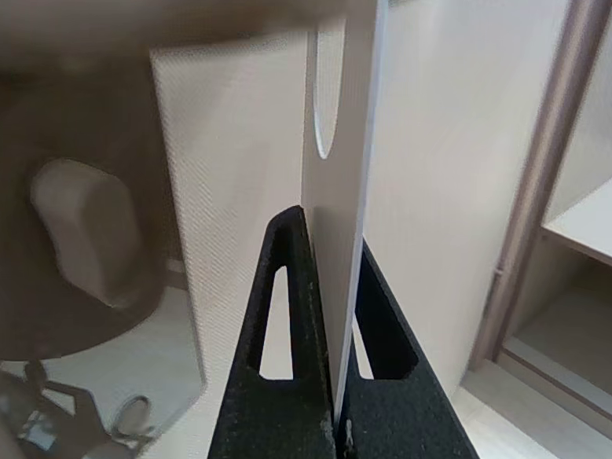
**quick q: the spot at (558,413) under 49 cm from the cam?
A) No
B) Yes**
A

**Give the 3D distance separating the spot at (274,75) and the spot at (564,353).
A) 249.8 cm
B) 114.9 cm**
B

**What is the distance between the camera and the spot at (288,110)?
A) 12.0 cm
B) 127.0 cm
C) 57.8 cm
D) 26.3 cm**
D

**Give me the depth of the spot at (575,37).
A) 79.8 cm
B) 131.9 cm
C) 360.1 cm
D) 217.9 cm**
A

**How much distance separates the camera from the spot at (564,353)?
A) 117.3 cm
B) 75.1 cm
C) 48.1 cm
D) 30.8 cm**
A

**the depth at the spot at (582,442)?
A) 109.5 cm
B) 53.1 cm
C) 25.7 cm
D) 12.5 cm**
A

